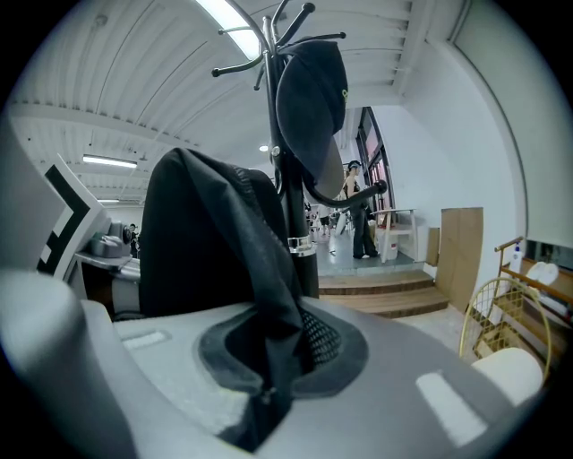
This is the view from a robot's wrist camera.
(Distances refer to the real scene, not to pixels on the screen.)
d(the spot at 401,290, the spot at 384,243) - 69.9 cm
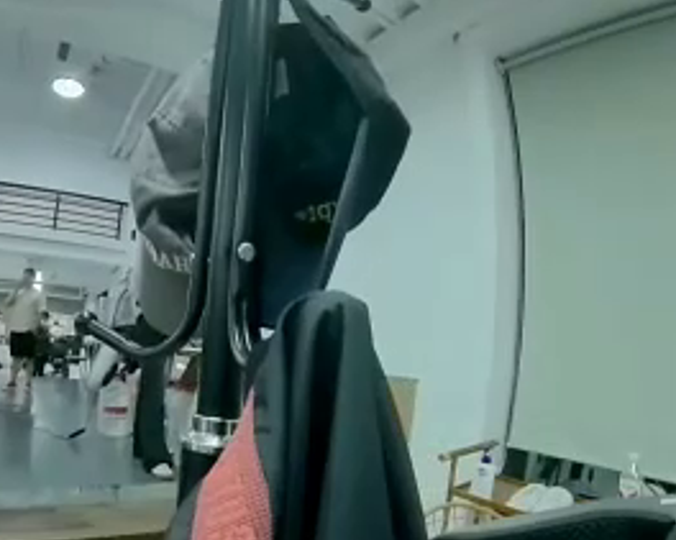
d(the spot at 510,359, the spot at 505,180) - 77.1 cm
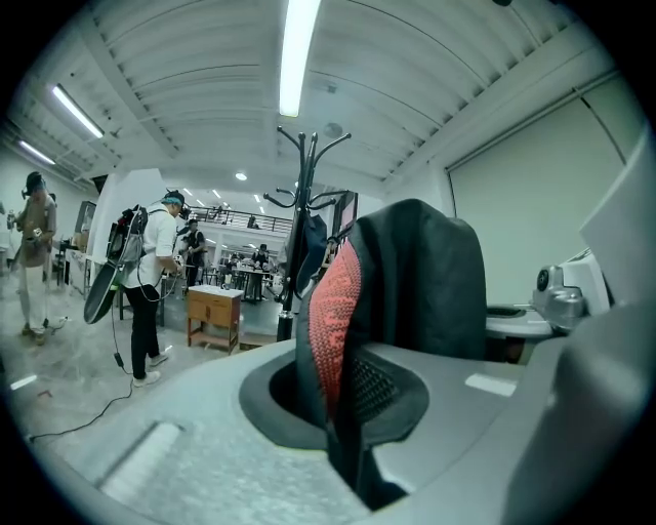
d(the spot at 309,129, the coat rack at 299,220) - 186.2 cm
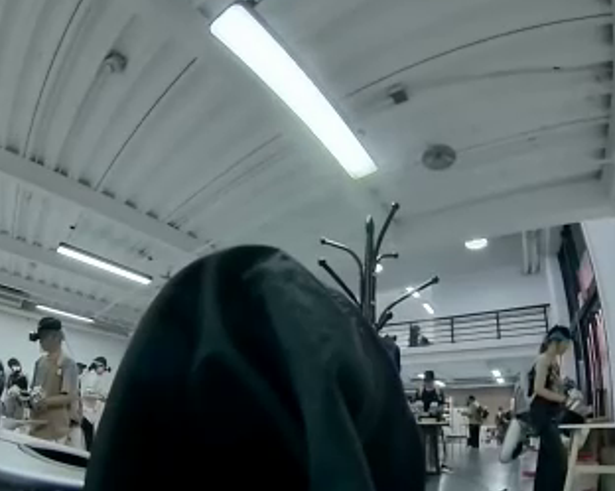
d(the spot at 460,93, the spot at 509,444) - 283.3 cm
